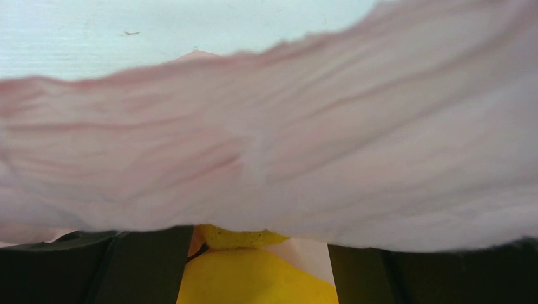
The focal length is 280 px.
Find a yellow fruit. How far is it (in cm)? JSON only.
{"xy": [223, 239], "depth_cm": 18.2}
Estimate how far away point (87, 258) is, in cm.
6.1
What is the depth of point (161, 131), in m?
0.173
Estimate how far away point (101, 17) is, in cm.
19.6
